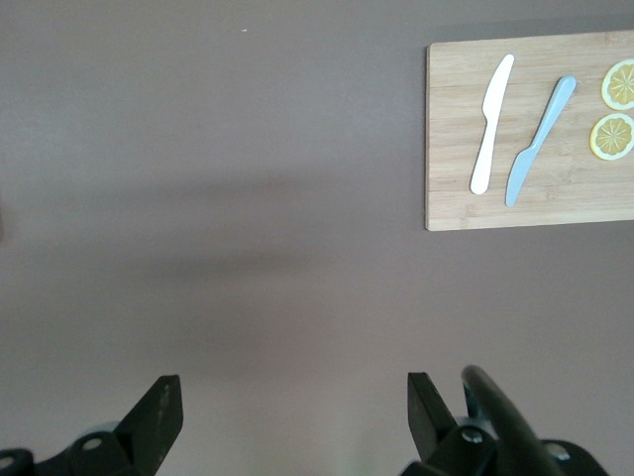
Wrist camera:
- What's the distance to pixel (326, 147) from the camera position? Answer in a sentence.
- Measured from the camera, pixel (326, 147) is 0.506 m away.
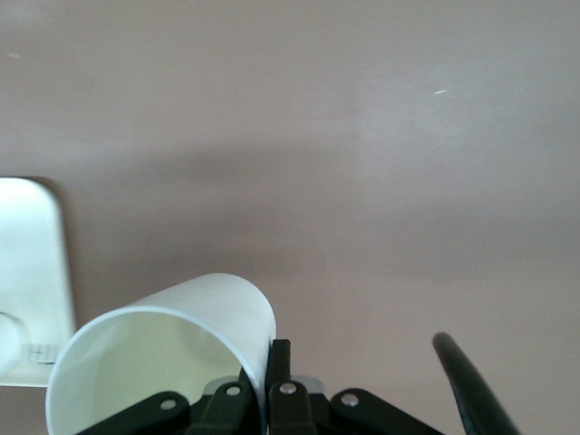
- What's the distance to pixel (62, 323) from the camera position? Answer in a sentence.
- Measured from the camera, pixel (62, 323) is 0.383 m away.
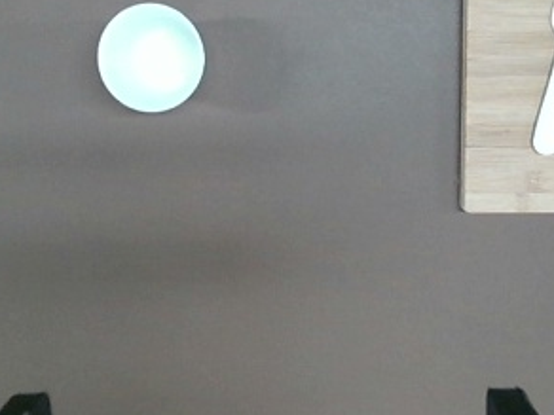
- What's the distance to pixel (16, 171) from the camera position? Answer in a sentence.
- Measured from the camera, pixel (16, 171) is 0.617 m away.
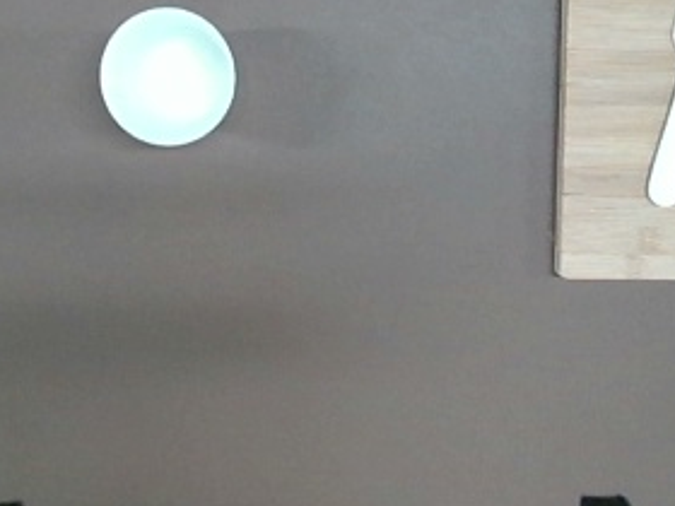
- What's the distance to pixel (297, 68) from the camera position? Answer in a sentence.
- Measured from the camera, pixel (297, 68) is 0.593 m away.
